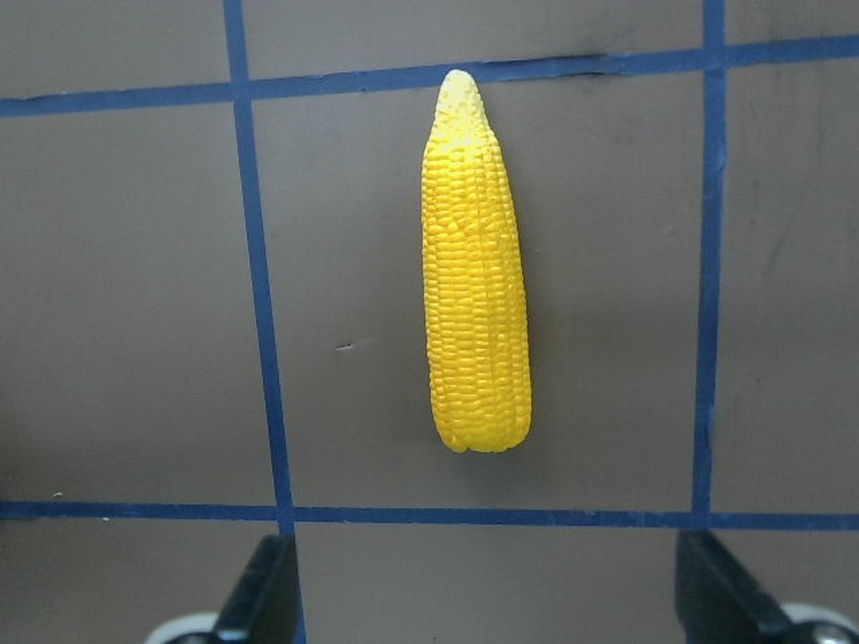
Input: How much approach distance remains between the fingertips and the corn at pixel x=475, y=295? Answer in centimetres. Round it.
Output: 13 cm
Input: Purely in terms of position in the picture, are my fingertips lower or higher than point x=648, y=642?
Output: Higher
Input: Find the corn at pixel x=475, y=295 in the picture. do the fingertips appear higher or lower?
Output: Lower
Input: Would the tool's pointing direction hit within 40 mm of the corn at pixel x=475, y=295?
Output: Nope
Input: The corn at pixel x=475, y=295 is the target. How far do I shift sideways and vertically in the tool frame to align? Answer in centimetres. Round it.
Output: Right 1 cm; up 6 cm
